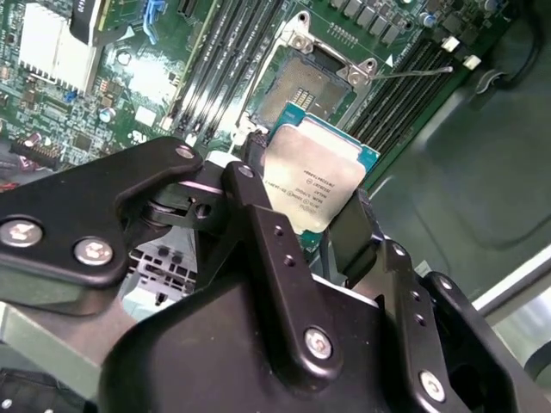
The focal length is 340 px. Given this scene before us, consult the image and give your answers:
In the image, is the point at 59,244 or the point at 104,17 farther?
the point at 104,17

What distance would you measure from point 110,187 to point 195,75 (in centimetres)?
18.1

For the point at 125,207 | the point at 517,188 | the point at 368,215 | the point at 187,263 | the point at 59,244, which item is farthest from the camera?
the point at 187,263

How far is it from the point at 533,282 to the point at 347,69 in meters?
0.167

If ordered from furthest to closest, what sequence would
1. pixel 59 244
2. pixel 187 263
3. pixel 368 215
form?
pixel 187 263 → pixel 368 215 → pixel 59 244

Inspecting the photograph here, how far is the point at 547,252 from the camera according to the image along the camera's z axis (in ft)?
0.439

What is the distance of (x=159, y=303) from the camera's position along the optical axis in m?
0.251

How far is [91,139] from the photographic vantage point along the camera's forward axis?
0.266m

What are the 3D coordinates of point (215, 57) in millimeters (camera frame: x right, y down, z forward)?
(-40, -100, 231)

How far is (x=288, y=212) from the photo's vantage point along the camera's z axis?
0.492 feet

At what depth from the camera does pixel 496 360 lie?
0.300 feet

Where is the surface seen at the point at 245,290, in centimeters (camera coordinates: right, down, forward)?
(-0.6, 1.9, 7.6)

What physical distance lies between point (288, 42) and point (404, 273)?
6.95 inches

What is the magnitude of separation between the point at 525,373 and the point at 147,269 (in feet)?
0.997

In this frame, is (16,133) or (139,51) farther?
(16,133)

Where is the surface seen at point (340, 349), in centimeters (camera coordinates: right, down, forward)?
(1.3, 2.9, 6.6)

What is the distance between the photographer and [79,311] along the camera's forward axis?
2.41 inches

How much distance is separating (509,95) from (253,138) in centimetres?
16.5

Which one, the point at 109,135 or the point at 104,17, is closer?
the point at 104,17

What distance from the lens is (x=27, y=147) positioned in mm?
268

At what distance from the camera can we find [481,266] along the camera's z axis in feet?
0.546

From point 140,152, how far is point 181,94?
0.165 m

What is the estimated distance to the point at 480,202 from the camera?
0.186m
